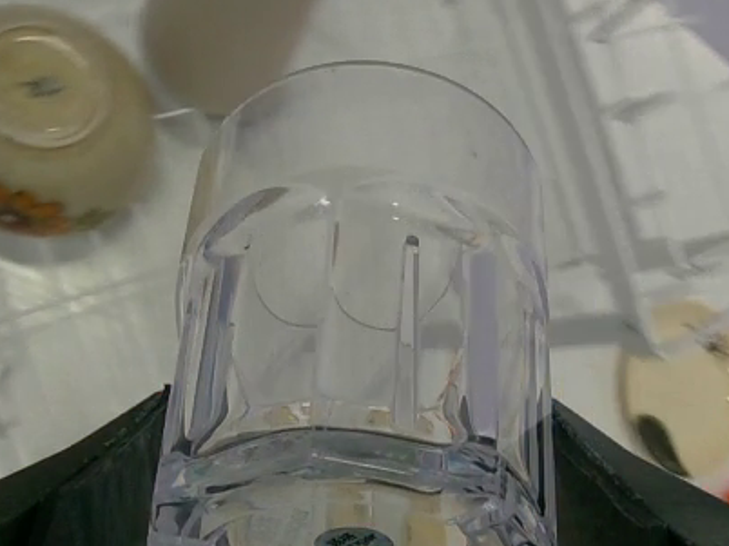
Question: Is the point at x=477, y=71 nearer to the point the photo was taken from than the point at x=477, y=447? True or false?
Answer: false

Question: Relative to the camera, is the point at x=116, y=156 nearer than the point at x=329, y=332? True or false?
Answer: false

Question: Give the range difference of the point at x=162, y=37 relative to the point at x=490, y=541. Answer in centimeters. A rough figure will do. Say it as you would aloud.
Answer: twenty-nine centimetres

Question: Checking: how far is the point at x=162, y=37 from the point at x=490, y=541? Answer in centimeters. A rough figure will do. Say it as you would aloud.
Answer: thirty-six centimetres

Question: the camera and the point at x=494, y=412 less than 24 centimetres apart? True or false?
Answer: true

